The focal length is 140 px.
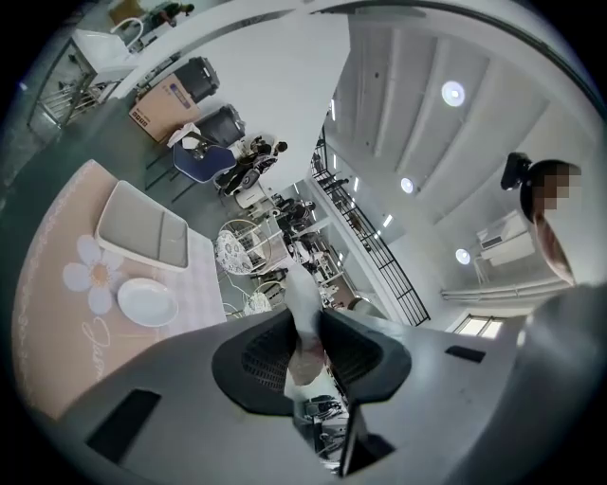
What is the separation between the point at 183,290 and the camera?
0.353 metres

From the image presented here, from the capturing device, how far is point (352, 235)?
4.894 m

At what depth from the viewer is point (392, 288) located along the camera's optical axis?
173.22 inches

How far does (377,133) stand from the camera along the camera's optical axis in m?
4.726

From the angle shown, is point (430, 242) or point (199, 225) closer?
point (199, 225)

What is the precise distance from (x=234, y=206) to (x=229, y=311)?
2.271 meters

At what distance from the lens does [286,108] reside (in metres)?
2.140

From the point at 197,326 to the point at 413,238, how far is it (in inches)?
246.00

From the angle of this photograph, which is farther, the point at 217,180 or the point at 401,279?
the point at 401,279

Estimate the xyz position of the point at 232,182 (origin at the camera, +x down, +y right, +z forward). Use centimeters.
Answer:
(-113.8, -140.0, 247.3)

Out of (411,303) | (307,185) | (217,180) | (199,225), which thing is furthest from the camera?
(307,185)

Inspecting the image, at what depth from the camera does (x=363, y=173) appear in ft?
19.568

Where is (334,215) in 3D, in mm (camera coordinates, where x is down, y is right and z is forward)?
(-977, 1078, 5298)

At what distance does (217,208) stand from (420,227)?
6439 millimetres

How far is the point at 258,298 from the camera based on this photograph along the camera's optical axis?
3.363 ft

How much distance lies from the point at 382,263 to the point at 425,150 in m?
4.260

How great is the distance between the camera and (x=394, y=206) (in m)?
5.227
